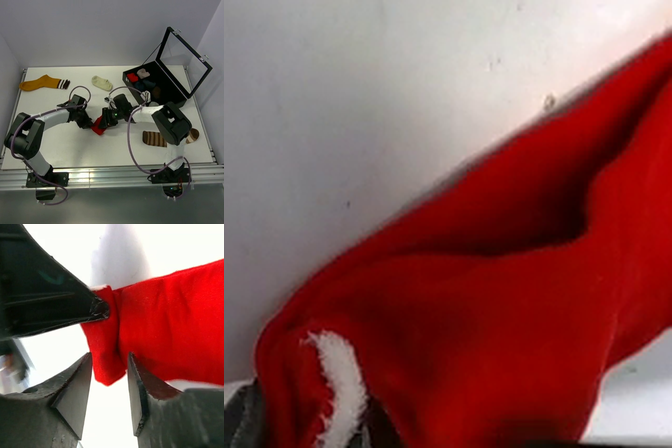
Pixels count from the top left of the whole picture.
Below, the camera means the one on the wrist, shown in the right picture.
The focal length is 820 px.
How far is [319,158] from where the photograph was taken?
134 millimetres

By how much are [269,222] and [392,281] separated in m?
0.026

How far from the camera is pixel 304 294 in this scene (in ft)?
0.481

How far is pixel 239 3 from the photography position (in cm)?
11.2

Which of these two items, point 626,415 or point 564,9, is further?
point 626,415

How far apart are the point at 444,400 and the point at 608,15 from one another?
7.5 centimetres

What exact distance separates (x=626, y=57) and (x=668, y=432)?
15.4 cm

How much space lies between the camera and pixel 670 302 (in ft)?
0.616

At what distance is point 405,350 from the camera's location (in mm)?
152

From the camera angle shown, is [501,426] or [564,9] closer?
[564,9]

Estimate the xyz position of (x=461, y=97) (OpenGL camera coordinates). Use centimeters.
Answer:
(0.2, 2.1, -14.3)

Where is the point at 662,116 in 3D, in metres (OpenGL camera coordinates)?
(0.039, 0.019, -0.160)

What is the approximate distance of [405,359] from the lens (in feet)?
0.501

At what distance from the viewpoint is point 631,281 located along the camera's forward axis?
6.75 inches

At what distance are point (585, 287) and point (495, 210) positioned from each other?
22mm

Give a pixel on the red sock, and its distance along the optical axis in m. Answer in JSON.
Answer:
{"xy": [622, 220], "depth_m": 0.159}

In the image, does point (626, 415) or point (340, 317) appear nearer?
point (340, 317)

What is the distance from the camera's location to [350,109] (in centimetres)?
13.2
